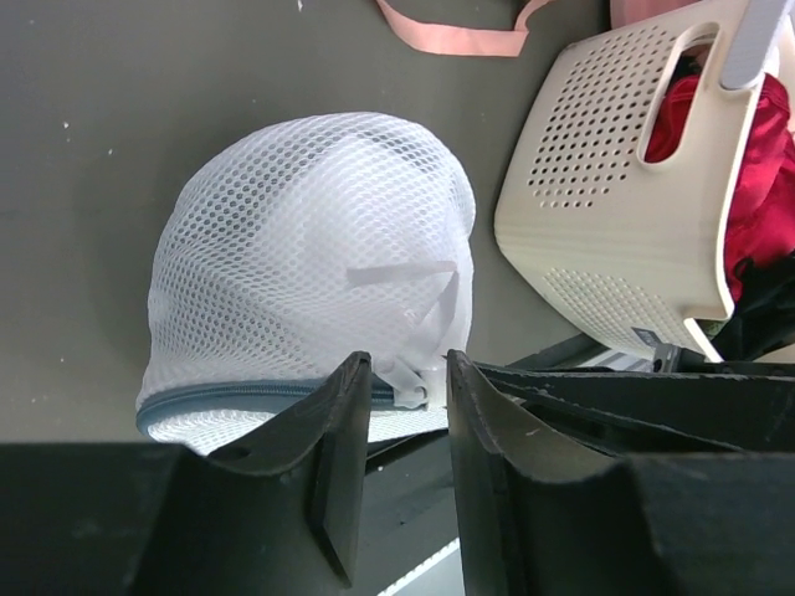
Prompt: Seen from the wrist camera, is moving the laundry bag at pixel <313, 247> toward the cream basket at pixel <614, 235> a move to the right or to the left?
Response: right

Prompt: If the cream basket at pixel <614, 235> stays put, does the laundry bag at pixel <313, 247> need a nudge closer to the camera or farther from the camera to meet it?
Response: farther

